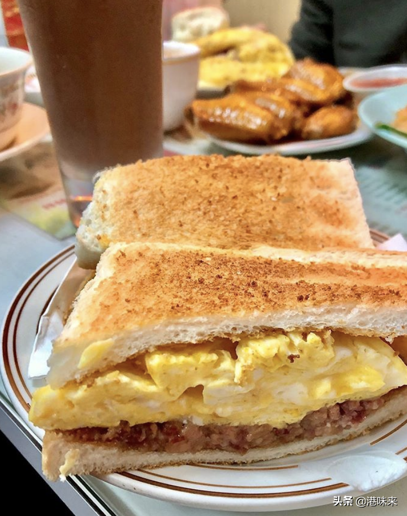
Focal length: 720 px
Camera-wise, the sandwich @ x=225, y=205 or the corned beef filling @ x=229, y=434, which is closer?
=> corned beef filling
How far off is the spot at x=350, y=440 from whoever took this picture? Give it in centimetres.
=> 25.0
what's the real distance the sandwich @ x=225, y=205 to the corned beef filling @ x=229, y=434
Give it in centimetres.
=> 10.0
If I drew a straight line from the spot at x=137, y=359 to the spot at x=244, y=313, how long would it be? Give it in centimetres.
=> 3.9
How far is the spot at x=61, y=355 from me, looking through this camera? Give it in centimetres.
=> 23.4
Distance of the spot at x=244, y=313 from the lens? Give it in centimetres.
=> 24.1
